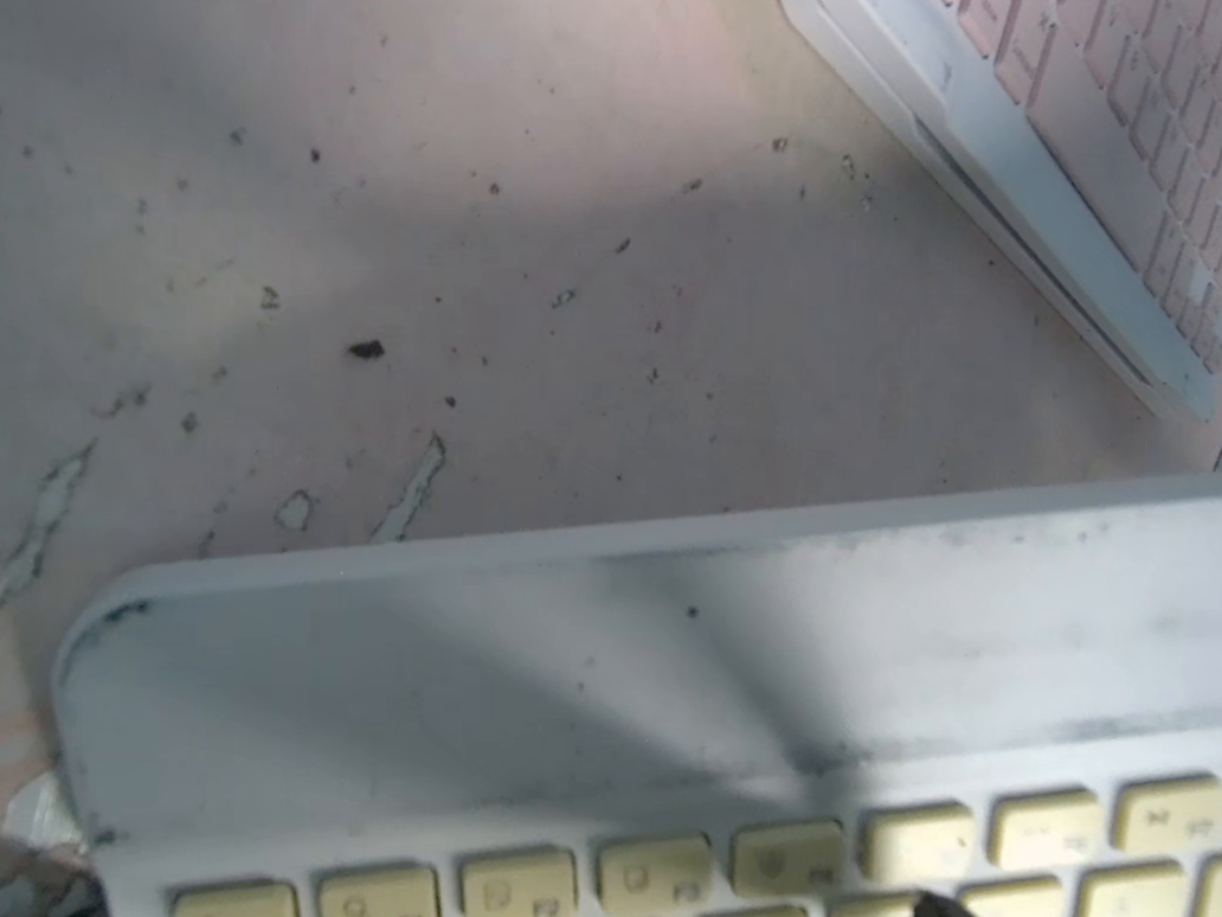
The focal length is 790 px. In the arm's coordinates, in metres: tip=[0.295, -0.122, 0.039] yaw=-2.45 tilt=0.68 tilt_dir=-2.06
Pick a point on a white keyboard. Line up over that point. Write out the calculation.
White keyboard: pixel (526, 812)
Where the gripper would land: (514, 908)
Error right in the picture: about 0.003 m
Error up in the picture: about 0.011 m
Picture right, in the arm's axes = (cos(yaw), sin(yaw)) = (cos(-2.45), sin(-2.45)) = (-0.770, -0.638)
Picture up, in the arm's axes = (-sin(yaw), cos(yaw)) = (0.638, -0.770)
Move = error right * picture right + error up * picture up = 0.003 * (-0.770, -0.638) + 0.011 * (0.638, -0.770) = (0.005, -0.010) m
New position = tip + move = (0.295, -0.122) + (0.005, -0.010) = (0.300, -0.132) m
Distance to move = sqrt(0.005^2 + (-0.010)^2) = 0.011 m
Already lined up (within 0.02 m)? 0.011 < 0.02, so yes
